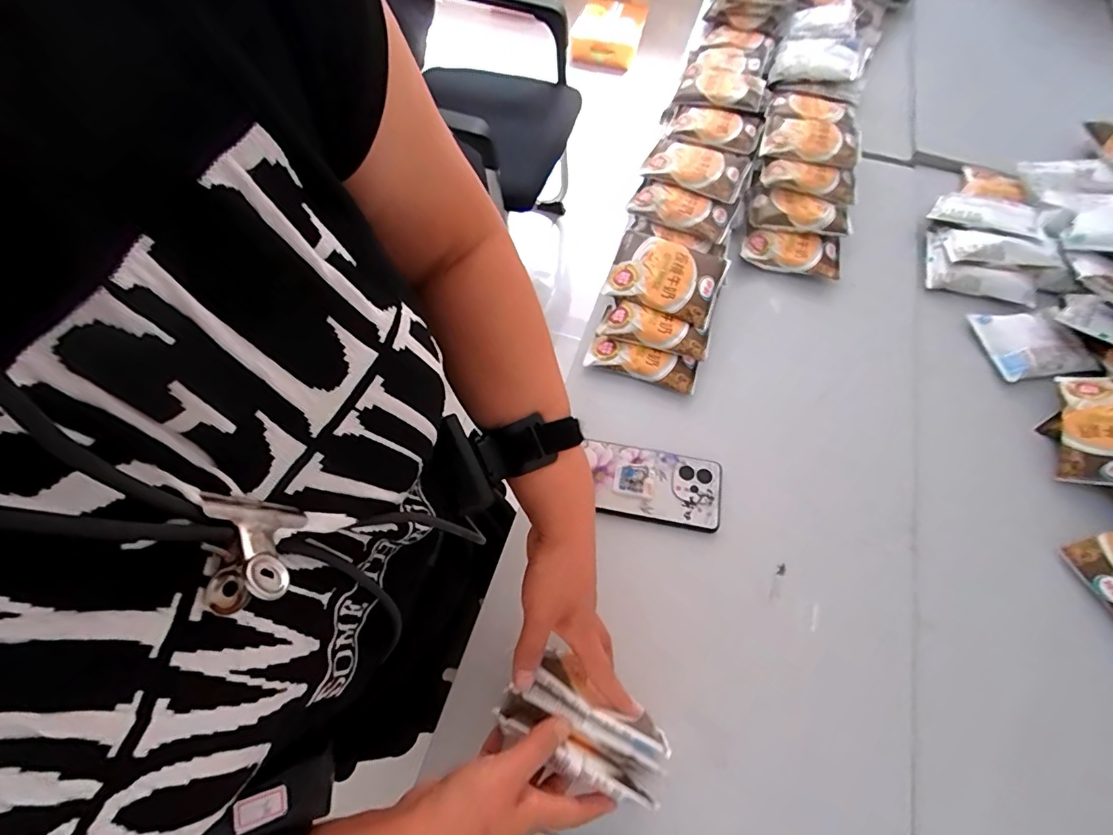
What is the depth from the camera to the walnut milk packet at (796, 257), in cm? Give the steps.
Edge pixels: (741, 246), (839, 259)
Actual span across the view ≈ 13.1 cm
Apparent span = √((839 - 741)² + (259 - 246)²) = 99 px
Focal length ≈ 500 px
Depth = focal length · actual span / apparent span = 500 · 13.1 / 99 = 66.2 cm
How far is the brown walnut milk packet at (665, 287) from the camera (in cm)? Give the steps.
Edge pixels: (615, 258), (716, 298)
Actual span across the view ≈ 12.9 cm
Apparent span = √((716 - 615)² + (298 - 258)²) = 109 px
Depth = focal length · actual span / apparent span = 500 · 12.9 / 109 = 59.2 cm
